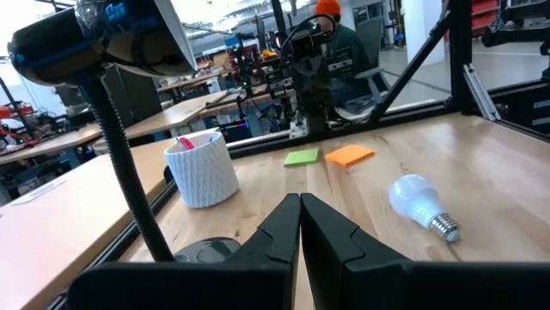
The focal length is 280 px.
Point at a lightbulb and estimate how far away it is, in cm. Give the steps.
Position in the image: (415, 201)
Opposite edges: (419, 223), (436, 191)
Apparent size = √((436 − 419)² + (223 − 191)²) = 36 px
Physical size ≈ 4.4 cm
Depth = focal length × physical size / apparent size = 280 × 4.4 / 36 = 34.2 cm
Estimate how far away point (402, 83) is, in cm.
67.2
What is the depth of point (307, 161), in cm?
62.3
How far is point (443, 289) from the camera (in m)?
0.036
